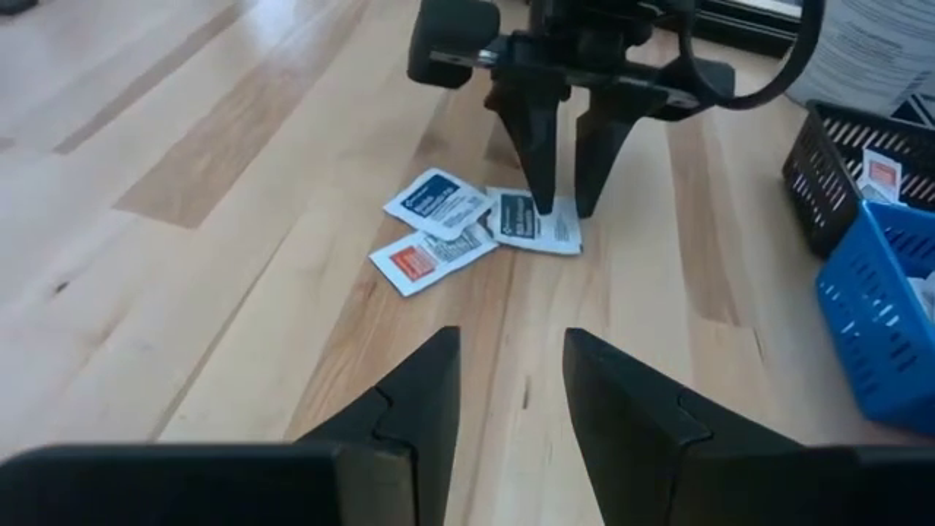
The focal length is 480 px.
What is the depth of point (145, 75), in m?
0.315
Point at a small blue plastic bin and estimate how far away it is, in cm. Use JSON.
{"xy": [881, 328], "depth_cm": 22.5}
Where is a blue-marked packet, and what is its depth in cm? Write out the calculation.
Pixel: (440, 205)
Endpoints: (407, 187), (471, 222)
Size in the image = √((471 − 407)² + (222 − 187)²) = 73 px
Actual size ≈ 4.5 cm
Depth = focal length × actual size / size in the image = 480 × 4.5 / 73 = 29.6 cm
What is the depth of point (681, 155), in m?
0.354
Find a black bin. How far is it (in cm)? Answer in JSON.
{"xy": [842, 130], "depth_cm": 33.1}
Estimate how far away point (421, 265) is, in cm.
25.1
